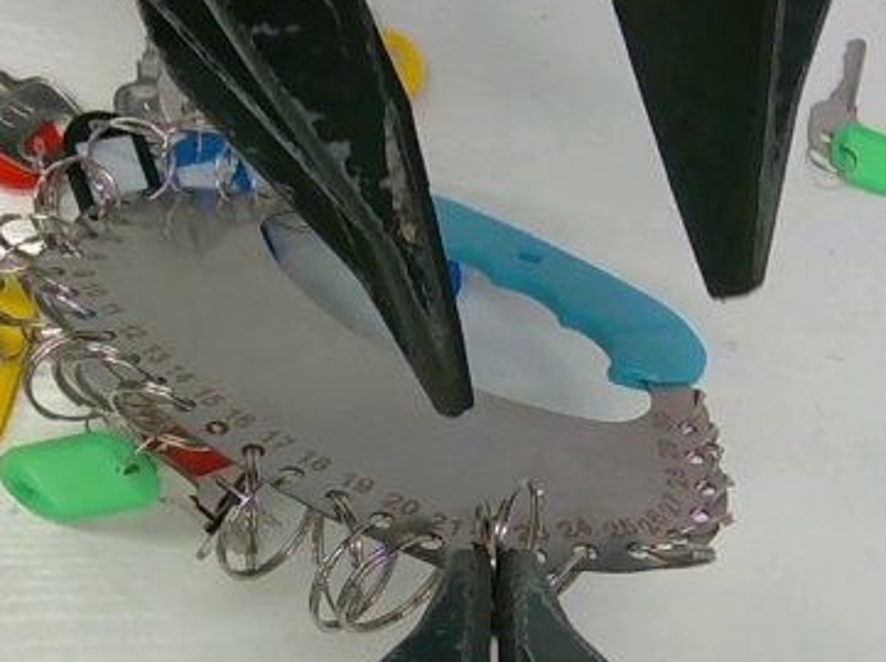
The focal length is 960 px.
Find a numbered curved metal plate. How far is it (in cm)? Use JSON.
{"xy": [180, 273], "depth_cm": 21.4}
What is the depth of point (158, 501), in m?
0.24
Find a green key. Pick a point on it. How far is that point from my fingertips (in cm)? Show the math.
Where the fingertips would meet: at (498, 567), depth ≈ 14.9 cm
Green key: at (94, 474), depth ≈ 22.6 cm
Forward = object depth - fingertip depth = 22.6 - 14.9 = 7.7 cm
Right of the fingertips ≈ -9.6 cm
Down from the fingertips ≈ -1.3 cm
Distance = sqrt(forward^2 + right^2 + down^2) = sqrt(7.7^2 + (-9.6)^2 + (-1.3)^2) = 12.4 cm
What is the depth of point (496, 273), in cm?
24.5
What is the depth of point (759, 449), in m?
0.32
